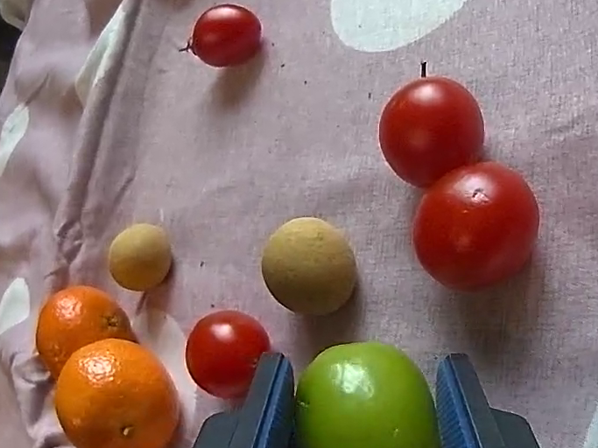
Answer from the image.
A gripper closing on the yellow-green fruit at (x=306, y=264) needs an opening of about 2.7 centimeters.
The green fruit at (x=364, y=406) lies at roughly 10.8 centimeters from the camera.
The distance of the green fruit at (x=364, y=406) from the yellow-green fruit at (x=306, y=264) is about 4.8 centimeters.
